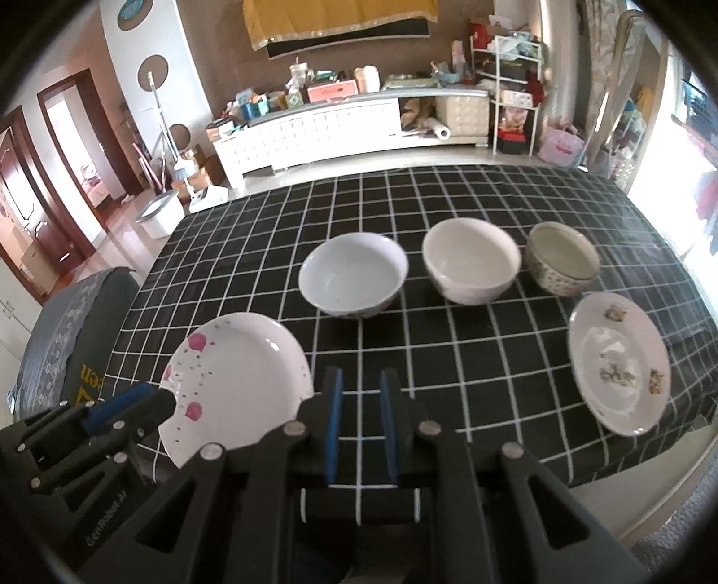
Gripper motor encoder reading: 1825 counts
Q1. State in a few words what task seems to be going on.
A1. Picking up or arranging dishes

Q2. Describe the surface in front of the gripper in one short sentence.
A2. It is a table covered with a black cloth with white grid lines.

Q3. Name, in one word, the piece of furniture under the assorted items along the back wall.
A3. Cabinet

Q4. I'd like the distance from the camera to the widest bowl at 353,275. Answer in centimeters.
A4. Along the camera's viewing axis, the widest bowl at 353,275 is 27.2 centimeters out.

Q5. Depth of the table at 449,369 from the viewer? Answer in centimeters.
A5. Judging by eye, the table at 449,369 is 21.9 centimeters from the camera.

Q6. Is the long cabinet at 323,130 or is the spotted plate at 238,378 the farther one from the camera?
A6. Looking at the long cabinet at 323,130 and the spotted plate at 238,378, the one further back is the long cabinet.

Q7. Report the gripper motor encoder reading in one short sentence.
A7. The gripper motor encoder reads 1825 counts.

